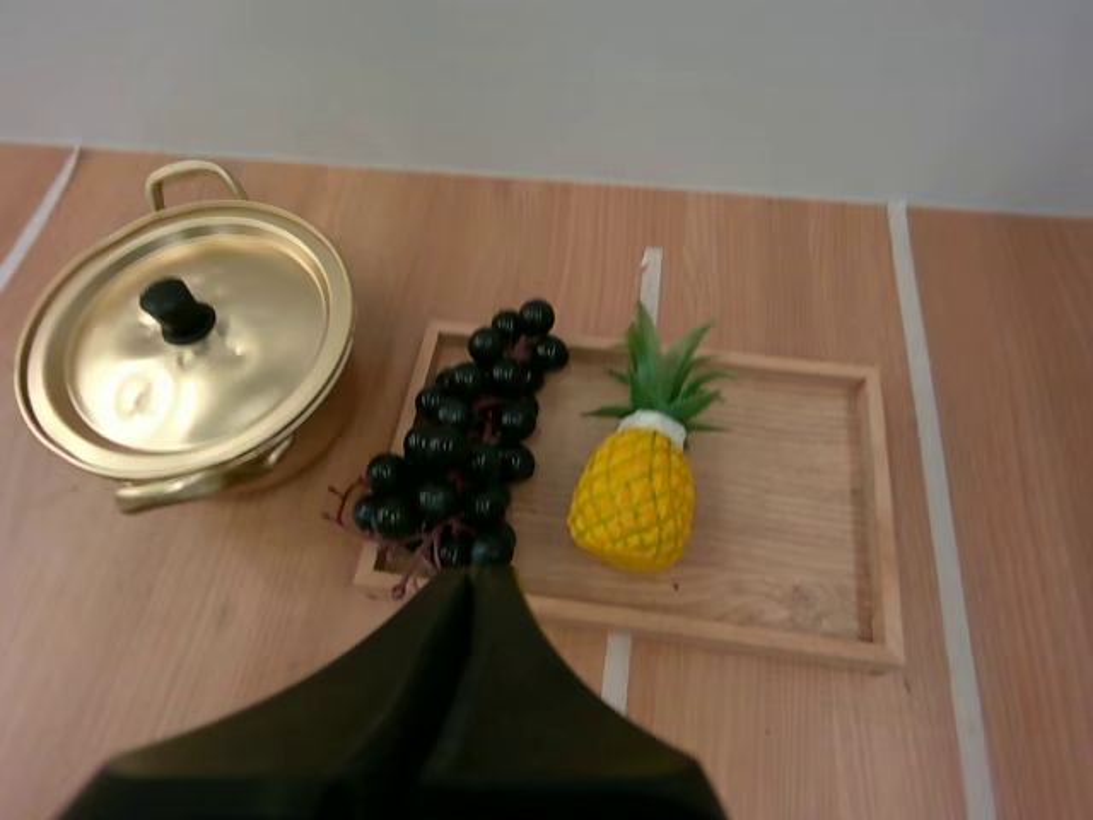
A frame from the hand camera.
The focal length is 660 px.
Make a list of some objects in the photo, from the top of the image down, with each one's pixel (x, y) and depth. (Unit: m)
- gold metal pot: [197, 351]; 0.328 m
- black grape bunch: [444, 501]; 0.305 m
- yellow toy pineapple: [632, 506]; 0.293 m
- wooden tray: [791, 549]; 0.339 m

